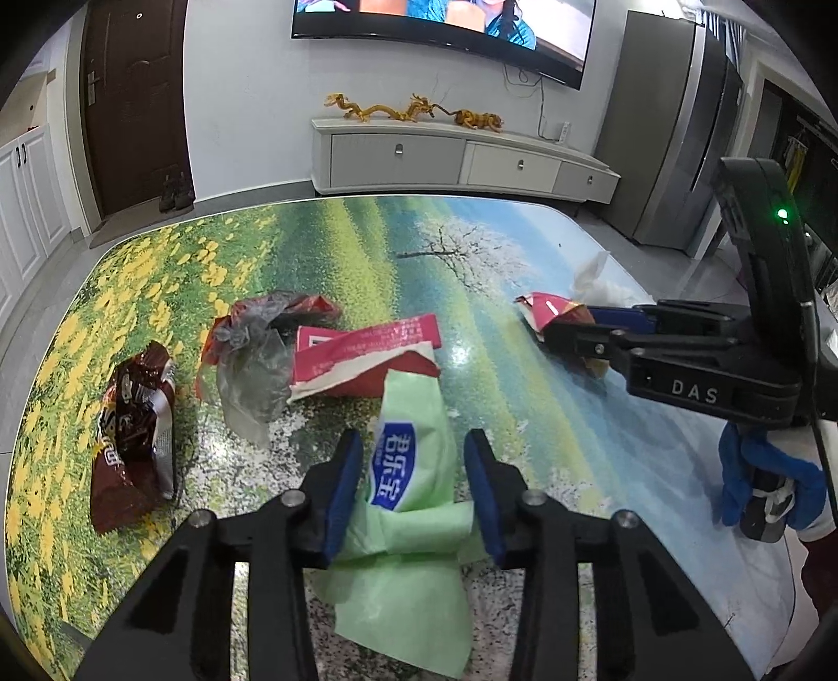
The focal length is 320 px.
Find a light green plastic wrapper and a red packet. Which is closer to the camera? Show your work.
Light green plastic wrapper: at (394, 585), depth ≈ 7.8 cm
Red packet: at (333, 362), depth ≈ 13.7 cm
Depths: 7.8 < 13.7
Answer: light green plastic wrapper
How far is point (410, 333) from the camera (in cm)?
14.7
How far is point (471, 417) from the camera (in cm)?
15.6
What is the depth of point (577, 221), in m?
1.663
